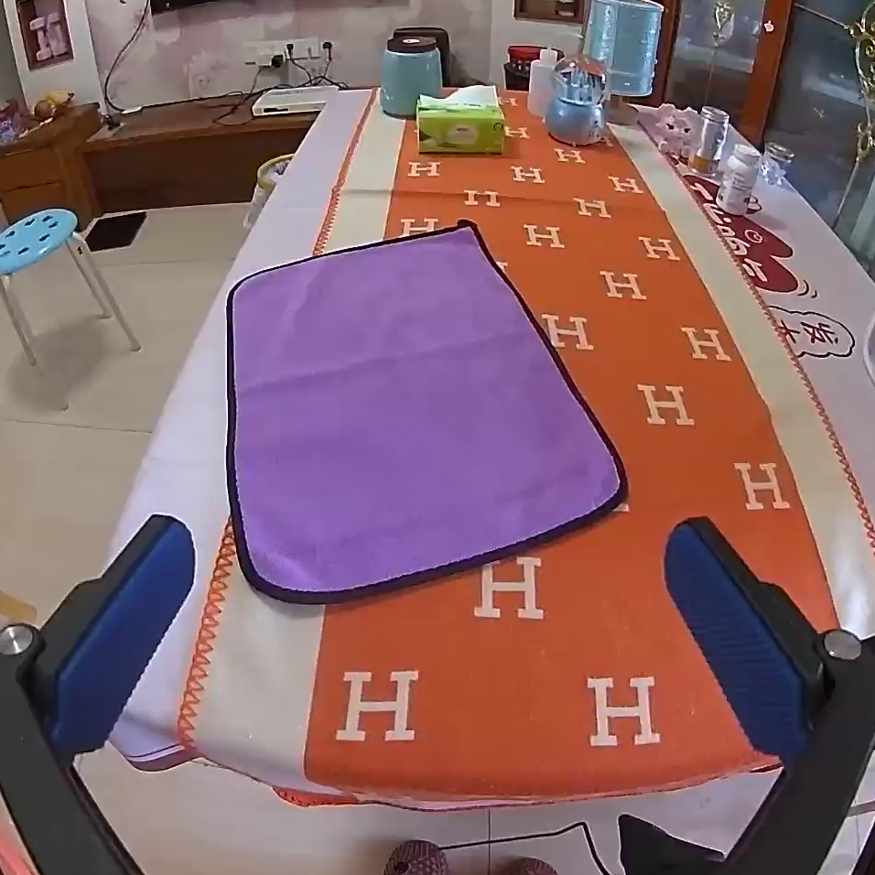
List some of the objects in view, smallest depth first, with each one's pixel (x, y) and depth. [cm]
- purple cloth: [399, 415]; 44.8 cm
- white plastic bottle: [739, 170]; 68.9 cm
- green tissue box: [445, 126]; 79.5 cm
- teal cylindrical container: [411, 69]; 87.7 cm
- white plastic bottle: [541, 70]; 89.8 cm
- wooden tv cabinet: [187, 154]; 205.5 cm

